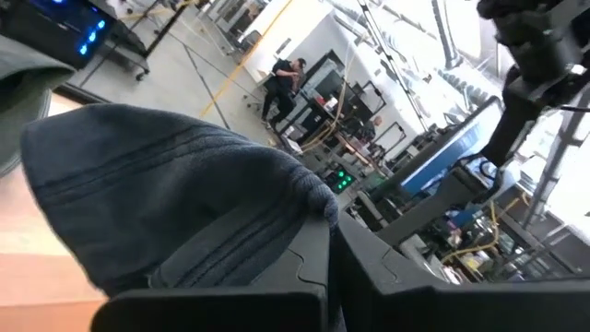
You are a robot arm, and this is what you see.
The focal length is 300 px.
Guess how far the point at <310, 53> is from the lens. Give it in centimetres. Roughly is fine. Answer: It's 535 cm away.
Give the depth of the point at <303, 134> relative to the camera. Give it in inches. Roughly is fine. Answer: About 218 in from the camera.
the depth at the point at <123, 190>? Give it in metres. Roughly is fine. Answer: About 0.14 m.
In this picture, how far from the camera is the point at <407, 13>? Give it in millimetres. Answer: Close to 4899 mm.
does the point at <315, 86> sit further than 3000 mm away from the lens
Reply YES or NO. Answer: YES
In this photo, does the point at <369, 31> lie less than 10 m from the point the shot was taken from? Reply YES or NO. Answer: YES
